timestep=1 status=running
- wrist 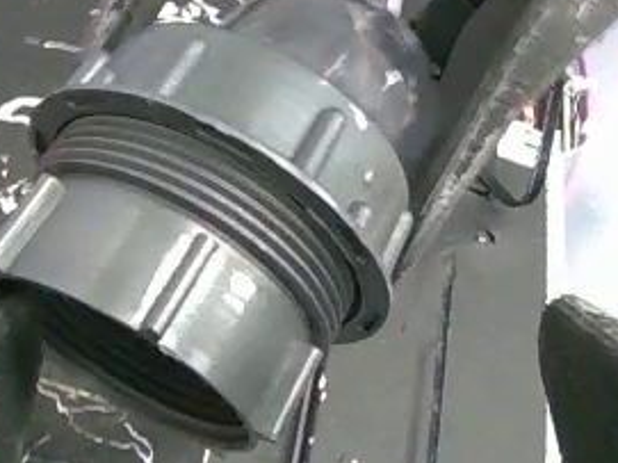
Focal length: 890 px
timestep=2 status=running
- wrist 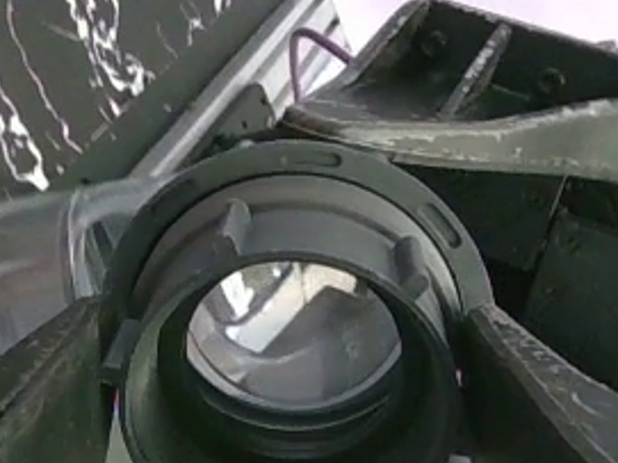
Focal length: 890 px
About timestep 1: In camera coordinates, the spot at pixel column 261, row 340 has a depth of 13 cm.
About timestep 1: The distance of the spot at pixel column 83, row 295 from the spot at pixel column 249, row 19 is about 6 cm.
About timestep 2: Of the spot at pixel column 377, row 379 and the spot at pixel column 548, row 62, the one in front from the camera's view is the spot at pixel column 377, row 379.
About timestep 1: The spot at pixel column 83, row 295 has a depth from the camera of 12 cm.
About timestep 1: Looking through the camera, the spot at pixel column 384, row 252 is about 14 cm away.
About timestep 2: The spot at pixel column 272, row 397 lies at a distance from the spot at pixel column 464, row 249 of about 4 cm.
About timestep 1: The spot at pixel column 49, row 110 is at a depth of 14 cm.
